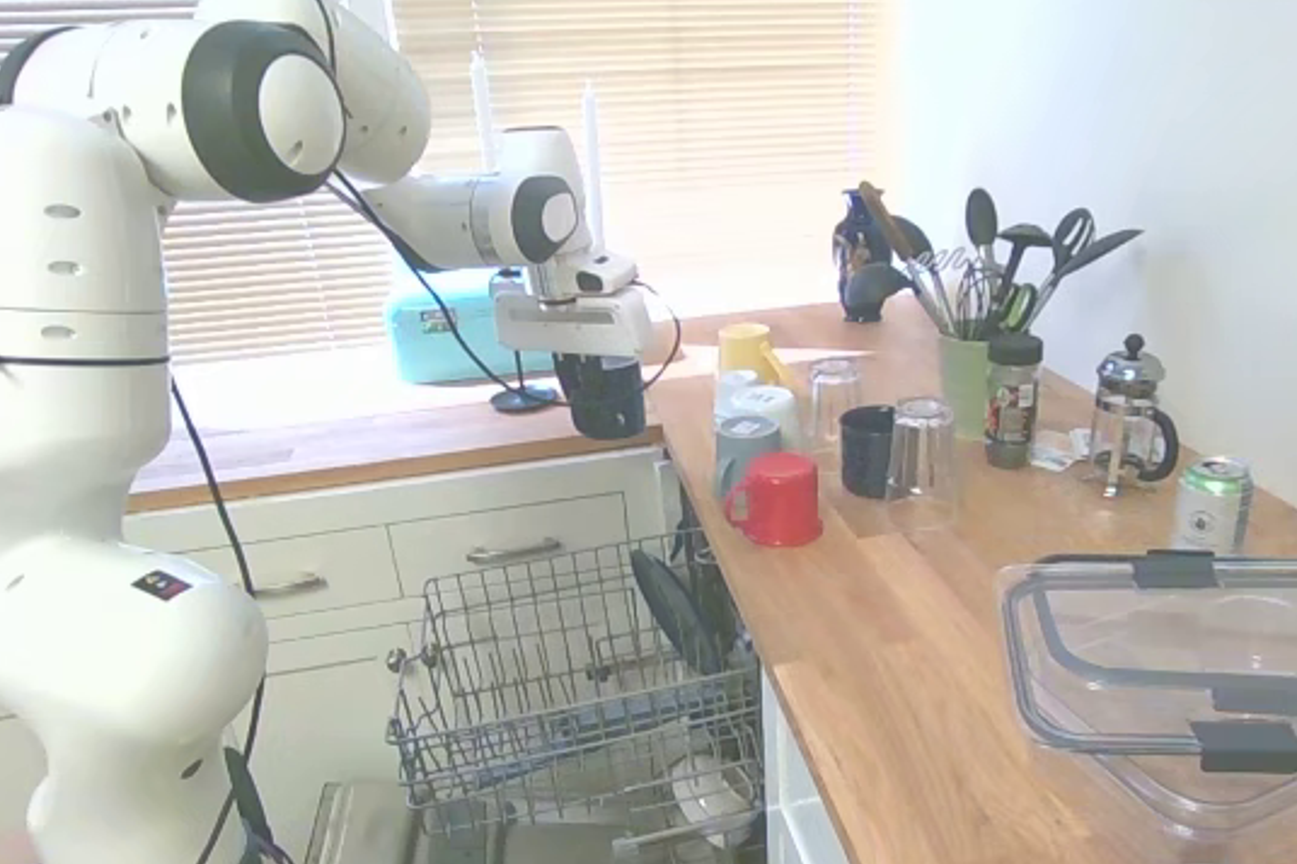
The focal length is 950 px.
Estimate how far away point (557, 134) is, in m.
1.000
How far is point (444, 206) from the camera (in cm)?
94.5
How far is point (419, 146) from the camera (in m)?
0.760
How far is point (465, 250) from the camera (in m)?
0.955
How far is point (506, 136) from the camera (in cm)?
98.7
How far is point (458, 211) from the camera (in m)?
0.940
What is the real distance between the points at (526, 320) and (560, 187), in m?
0.199
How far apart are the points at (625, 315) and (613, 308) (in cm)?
1.6
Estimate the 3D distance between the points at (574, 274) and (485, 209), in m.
0.136
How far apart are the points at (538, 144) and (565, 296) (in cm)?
16.9
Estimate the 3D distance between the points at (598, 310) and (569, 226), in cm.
11.3
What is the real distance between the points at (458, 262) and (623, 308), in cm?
18.0
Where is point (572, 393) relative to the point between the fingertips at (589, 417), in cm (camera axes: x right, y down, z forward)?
-1.7, -2.8, -2.2
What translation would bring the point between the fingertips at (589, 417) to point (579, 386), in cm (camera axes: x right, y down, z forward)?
-0.7, -3.6, -3.3
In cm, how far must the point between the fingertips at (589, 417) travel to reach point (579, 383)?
5.3
